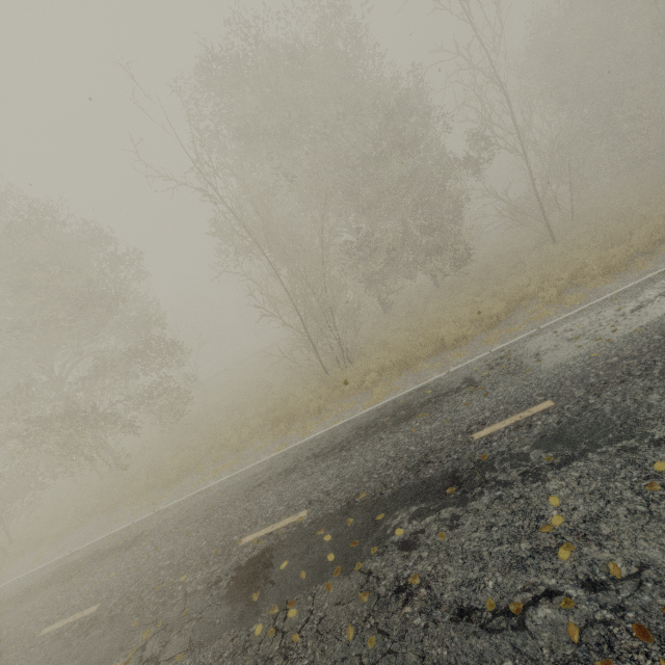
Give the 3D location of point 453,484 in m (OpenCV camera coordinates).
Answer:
(1.92, 2.41, 5.27)

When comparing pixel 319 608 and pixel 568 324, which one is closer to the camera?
pixel 319 608

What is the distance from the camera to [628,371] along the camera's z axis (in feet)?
18.7

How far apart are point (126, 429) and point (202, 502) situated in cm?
847

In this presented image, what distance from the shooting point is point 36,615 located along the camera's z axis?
792 cm

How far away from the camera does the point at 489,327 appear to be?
11.5 m

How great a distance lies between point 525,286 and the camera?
13.4 m

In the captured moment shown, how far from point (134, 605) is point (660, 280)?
13.9m

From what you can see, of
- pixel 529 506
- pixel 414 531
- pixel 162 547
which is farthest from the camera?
pixel 162 547

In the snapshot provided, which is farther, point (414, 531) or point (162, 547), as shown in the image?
point (162, 547)

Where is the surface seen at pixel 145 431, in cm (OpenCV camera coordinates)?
(-1567, 834, 2794)

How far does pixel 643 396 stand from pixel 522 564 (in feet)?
10.9

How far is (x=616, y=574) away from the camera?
3232 mm

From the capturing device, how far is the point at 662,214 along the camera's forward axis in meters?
13.4

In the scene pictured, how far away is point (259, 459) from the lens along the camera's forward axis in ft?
35.3

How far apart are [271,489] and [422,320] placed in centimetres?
1152

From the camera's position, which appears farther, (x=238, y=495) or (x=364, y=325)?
(x=364, y=325)

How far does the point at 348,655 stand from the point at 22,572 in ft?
48.6

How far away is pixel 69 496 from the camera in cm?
1855

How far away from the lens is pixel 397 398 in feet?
31.3

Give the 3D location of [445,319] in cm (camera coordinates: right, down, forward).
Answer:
(484, -56, 1427)

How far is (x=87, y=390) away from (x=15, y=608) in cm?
874

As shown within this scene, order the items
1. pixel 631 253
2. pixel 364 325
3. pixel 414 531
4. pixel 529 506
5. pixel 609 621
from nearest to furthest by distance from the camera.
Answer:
pixel 609 621 < pixel 529 506 < pixel 414 531 < pixel 631 253 < pixel 364 325
